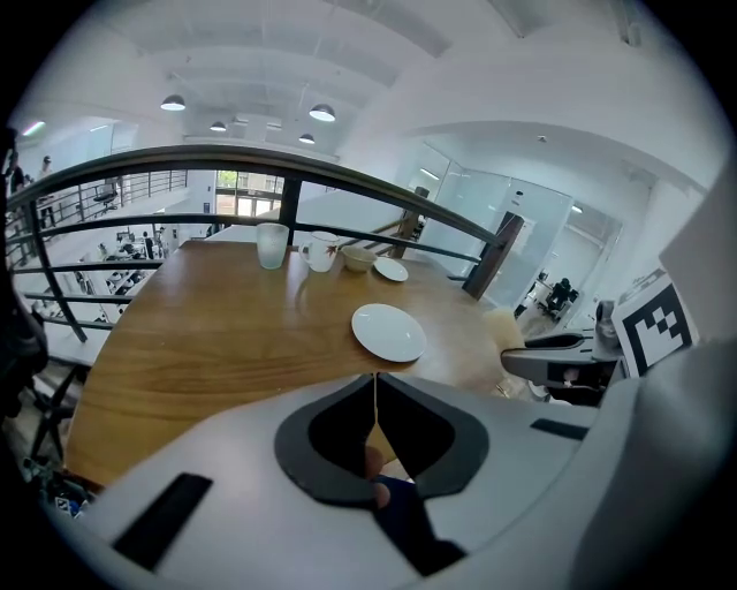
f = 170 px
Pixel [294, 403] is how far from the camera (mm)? It's 70 mm away.
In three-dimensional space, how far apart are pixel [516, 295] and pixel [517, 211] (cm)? It's about 184.6 cm.
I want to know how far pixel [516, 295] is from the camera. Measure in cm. About 313.2 cm from the camera.
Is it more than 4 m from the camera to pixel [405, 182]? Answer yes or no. no
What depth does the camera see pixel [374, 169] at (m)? Around 3.208 m.
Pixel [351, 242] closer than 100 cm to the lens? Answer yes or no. no
